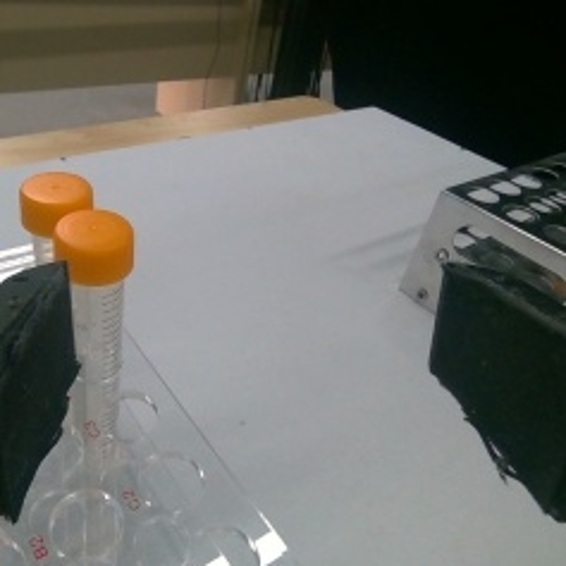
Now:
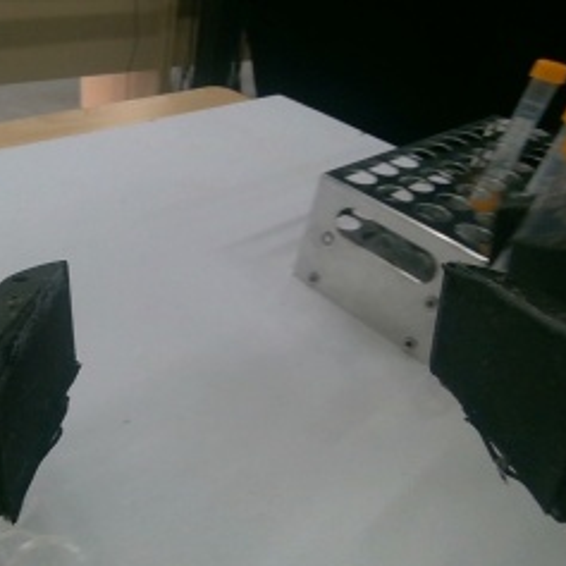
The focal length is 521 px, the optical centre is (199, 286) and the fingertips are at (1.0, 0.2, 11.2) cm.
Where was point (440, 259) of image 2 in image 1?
out of view
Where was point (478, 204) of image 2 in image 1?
out of view
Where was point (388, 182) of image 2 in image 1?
[511, 201]
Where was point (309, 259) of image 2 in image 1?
[418, 275]
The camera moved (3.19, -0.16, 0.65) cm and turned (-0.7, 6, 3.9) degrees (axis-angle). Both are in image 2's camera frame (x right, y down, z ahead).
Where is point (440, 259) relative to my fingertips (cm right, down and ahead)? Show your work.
In image 1: out of view, so can't triangulate
Depth: about 26.2 cm
Right of the camera = (x - centre x) * depth / focal length = (440 - 199) * 26.2 / 521 = 12.1 cm
Down from the camera = (y - centre y) * depth / focal length = (259 - 286) * 26.2 / 521 = -1.4 cm
From the fingertips = (right, down, depth) - fingertips = (12.1, -1.4, 26.2) - (1.0, 0.2, 11.2) = (11.1, -1.6, 15.0) cm
Between the fingers? no
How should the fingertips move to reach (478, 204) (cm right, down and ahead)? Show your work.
In image 1: out of view, so can't triangulate
Depth: about 29.1 cm
Right of the camera: about 15.7 cm
Down from the camera: about -4.7 cm
From the fingertips = (right, down, depth) - fingertips = (15.7, -4.7, 29.1) - (1.0, 0.2, 11.2) = (14.7, -4.9, 17.9) cm
Between the fingers? no
